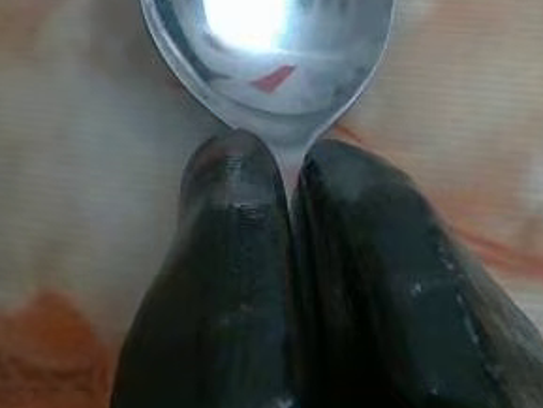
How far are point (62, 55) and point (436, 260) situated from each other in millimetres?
69

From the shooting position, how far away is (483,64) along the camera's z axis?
113 mm

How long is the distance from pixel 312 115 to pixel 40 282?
48mm

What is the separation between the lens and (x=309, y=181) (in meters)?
0.102

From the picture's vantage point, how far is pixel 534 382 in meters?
0.071

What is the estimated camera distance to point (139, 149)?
0.108 meters

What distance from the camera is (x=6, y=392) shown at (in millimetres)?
96

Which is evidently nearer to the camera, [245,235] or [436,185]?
[245,235]

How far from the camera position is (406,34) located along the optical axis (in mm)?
114

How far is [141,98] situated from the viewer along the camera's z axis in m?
0.111

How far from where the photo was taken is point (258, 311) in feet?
0.213

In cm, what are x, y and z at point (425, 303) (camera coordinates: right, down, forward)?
(1.4, 0.9, 7.1)

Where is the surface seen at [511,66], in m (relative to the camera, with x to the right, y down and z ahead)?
(0.035, -0.020, 0.113)

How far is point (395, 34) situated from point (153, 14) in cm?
3.8

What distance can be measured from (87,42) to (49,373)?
5.1 centimetres

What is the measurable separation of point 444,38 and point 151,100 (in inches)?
1.77

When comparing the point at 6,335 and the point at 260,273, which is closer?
the point at 260,273

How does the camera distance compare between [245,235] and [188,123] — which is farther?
[188,123]

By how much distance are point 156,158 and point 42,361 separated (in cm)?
3.1

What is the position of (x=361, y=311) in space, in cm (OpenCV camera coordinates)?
(0.8, 1.0, 7.3)

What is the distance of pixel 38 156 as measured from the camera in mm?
110
